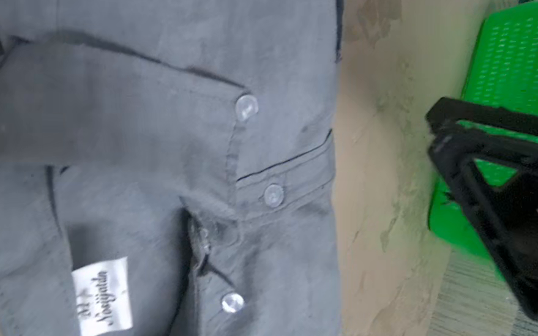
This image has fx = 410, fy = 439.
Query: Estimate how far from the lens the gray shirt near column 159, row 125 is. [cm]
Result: Approximately 15.2 centimetres
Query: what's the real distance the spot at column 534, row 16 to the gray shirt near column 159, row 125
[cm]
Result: Approximately 61.9 centimetres
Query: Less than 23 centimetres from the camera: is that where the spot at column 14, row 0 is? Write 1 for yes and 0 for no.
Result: 1
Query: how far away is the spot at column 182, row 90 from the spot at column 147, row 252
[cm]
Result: Approximately 6.9 centimetres
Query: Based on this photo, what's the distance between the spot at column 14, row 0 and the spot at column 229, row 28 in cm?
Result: Approximately 8.9 centimetres
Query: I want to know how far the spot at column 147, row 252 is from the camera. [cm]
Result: Approximately 17.7 centimetres
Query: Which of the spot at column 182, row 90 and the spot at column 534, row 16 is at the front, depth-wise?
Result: The spot at column 182, row 90
